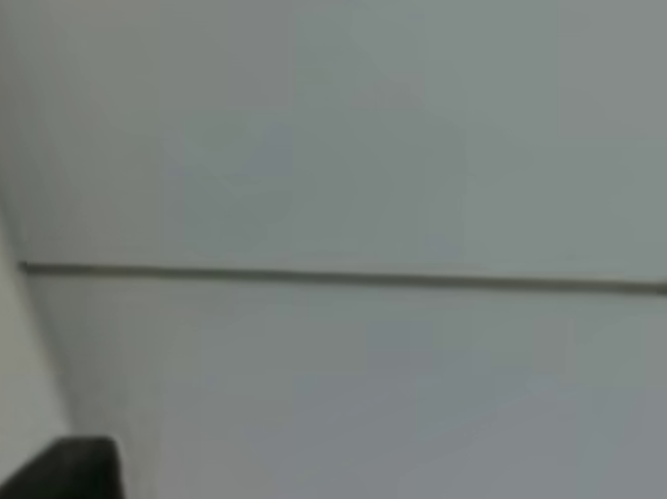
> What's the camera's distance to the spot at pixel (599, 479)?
455mm
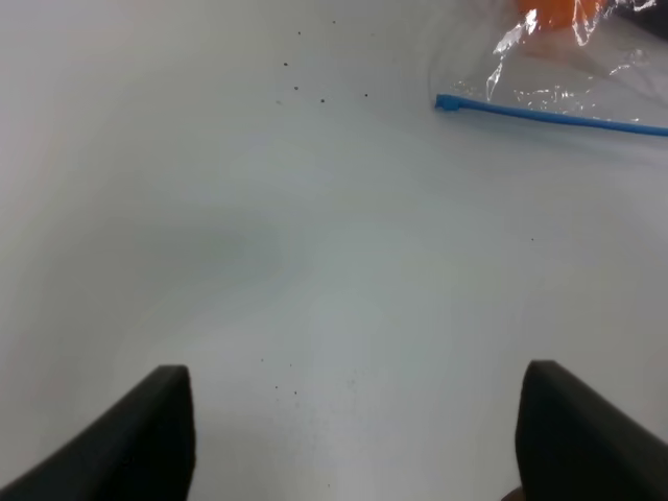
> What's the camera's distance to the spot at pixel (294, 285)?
370mm
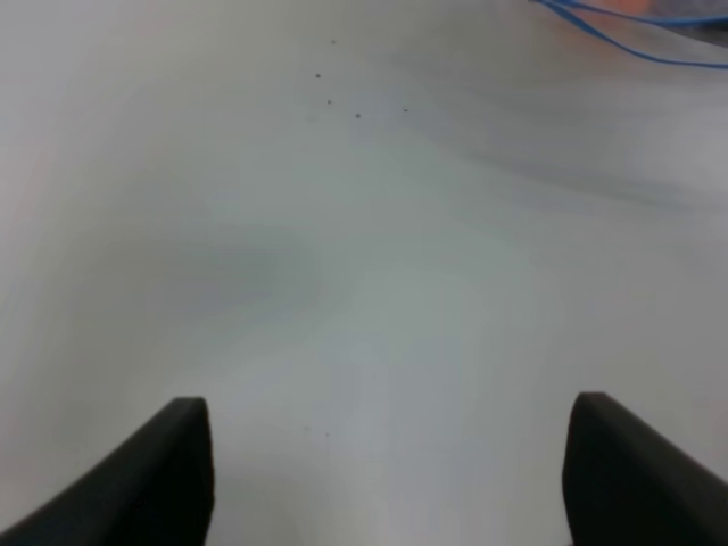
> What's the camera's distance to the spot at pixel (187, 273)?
387mm
